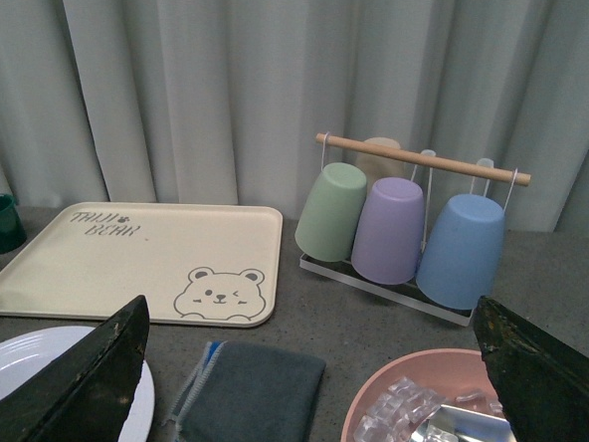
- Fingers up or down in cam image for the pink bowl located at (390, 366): down
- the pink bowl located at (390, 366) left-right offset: right: 8 cm
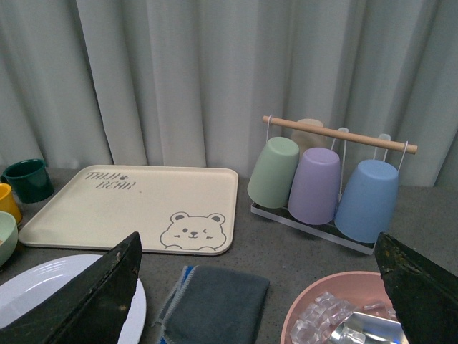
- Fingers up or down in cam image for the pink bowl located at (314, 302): down
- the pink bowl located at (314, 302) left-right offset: right: 8 cm
